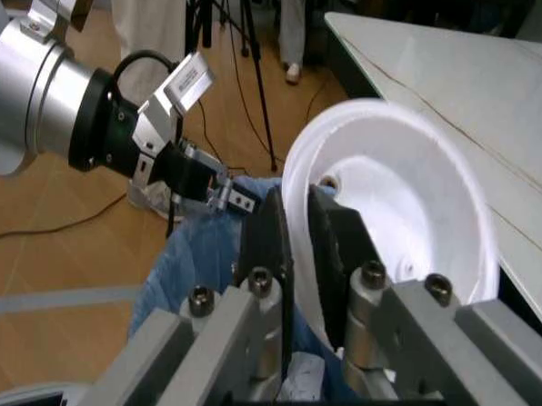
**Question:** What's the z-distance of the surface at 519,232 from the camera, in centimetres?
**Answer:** 24

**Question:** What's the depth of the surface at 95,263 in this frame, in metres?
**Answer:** 1.01

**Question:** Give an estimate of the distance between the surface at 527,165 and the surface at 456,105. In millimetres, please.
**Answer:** 92

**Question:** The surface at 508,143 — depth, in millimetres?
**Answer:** 326

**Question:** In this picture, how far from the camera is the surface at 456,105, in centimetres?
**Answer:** 36

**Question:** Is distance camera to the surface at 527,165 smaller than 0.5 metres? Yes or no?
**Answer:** Yes.

